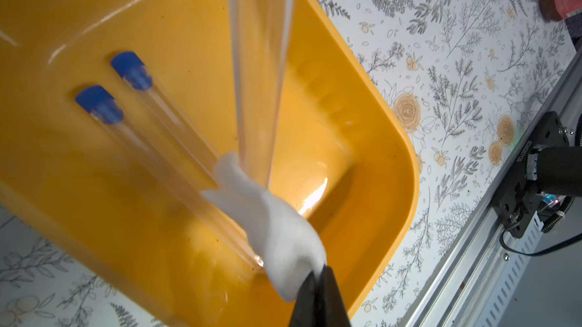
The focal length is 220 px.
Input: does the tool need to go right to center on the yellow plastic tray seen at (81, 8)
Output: No
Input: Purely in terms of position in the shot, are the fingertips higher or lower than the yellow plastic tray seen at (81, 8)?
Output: Lower
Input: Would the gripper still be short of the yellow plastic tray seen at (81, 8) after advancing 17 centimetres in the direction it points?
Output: No
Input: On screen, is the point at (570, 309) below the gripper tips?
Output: Yes
